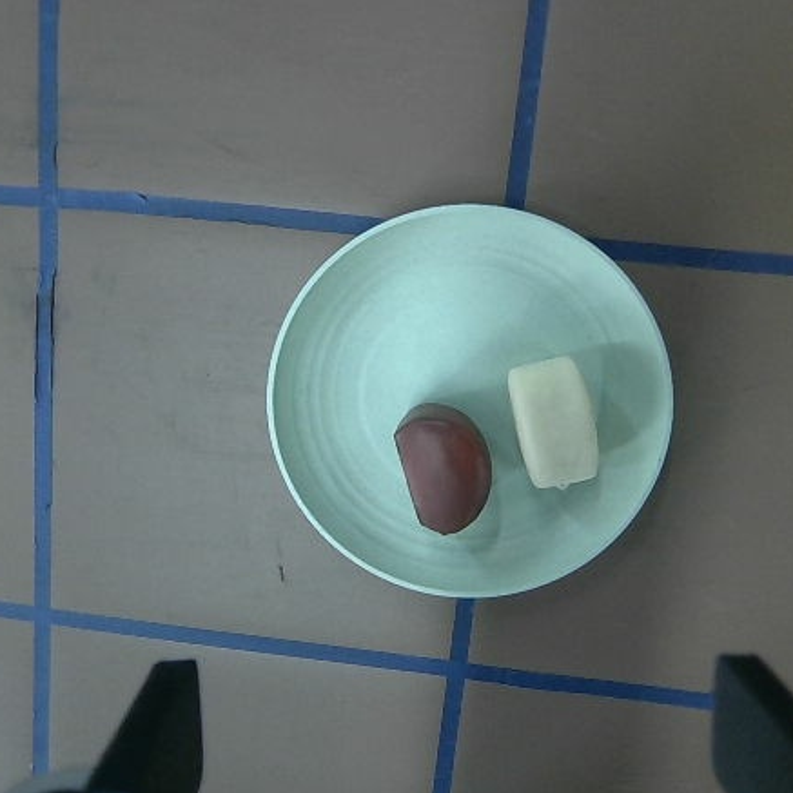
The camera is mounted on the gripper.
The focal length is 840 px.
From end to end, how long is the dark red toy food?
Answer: approx. 6.3 cm
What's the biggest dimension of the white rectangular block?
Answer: approx. 6.0 cm
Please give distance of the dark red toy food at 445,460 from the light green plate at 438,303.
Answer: approx. 8.2 cm
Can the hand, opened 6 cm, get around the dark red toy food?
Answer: yes
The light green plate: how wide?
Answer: approx. 19.9 cm
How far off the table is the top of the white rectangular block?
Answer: approx. 4.2 cm
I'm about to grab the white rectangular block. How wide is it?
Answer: approx. 3.7 cm
